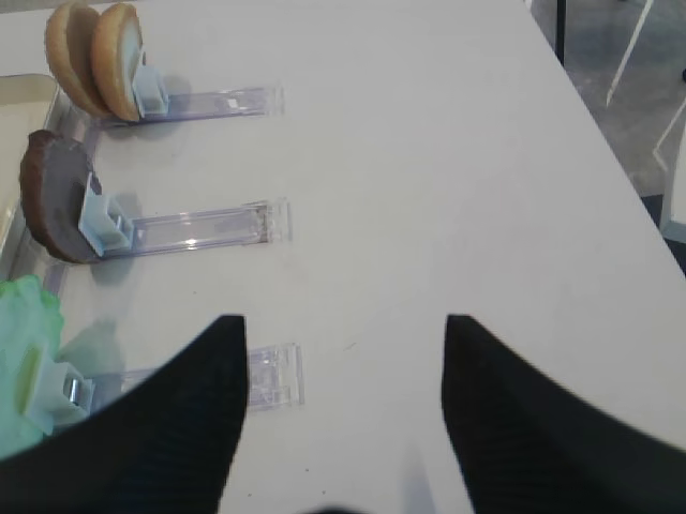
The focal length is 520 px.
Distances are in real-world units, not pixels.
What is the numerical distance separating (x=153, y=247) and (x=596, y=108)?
5.231 ft

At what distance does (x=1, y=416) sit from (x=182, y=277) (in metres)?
0.140

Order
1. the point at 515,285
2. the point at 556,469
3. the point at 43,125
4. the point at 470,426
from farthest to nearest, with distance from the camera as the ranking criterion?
the point at 43,125, the point at 515,285, the point at 470,426, the point at 556,469

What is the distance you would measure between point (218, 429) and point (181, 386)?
0.017m

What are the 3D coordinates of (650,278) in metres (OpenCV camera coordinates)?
(0.207, 0.026, 0.360)

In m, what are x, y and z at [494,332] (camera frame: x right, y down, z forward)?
(0.097, 0.060, 0.341)

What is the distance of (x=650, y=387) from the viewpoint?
31.6 centimetres

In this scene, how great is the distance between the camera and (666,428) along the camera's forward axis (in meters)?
0.301

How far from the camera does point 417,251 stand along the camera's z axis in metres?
0.382

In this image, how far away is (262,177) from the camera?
432 mm

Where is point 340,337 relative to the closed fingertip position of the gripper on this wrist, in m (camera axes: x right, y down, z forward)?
(-0.003, 0.039, 0.221)

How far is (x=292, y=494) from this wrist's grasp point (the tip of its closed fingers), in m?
0.204

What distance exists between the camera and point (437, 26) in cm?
55.2

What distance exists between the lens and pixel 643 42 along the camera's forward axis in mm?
1830

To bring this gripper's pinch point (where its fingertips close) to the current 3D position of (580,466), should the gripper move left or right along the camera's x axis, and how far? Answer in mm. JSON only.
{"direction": "right", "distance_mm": 28}

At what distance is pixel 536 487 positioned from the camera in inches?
2.73

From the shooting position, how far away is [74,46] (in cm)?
41.1

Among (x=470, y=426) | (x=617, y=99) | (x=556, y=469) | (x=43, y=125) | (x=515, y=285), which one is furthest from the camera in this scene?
(x=617, y=99)

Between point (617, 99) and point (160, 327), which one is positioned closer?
point (160, 327)

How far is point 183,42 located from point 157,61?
3.9 centimetres

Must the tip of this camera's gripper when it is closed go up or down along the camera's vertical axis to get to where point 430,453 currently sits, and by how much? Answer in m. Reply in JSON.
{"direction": "down", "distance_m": 0.095}

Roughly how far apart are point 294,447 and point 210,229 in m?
0.177

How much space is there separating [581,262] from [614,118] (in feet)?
4.740

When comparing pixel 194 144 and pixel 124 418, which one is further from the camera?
pixel 194 144

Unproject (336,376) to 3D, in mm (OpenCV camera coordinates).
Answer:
(-6, 85, 328)

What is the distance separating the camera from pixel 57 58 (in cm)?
40.4

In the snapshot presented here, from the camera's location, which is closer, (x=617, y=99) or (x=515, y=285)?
(x=515, y=285)
